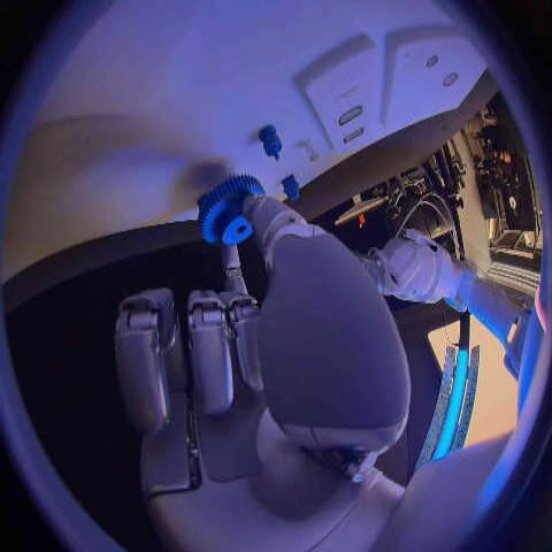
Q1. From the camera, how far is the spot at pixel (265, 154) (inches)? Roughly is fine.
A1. 5

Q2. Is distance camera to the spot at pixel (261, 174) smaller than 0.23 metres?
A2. Yep

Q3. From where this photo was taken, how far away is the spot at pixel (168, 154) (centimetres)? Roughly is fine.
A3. 8

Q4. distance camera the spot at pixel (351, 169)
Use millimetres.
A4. 249

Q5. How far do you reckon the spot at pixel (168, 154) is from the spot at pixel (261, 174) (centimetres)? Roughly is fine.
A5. 11

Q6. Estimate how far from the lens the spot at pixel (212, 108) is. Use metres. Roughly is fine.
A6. 0.06

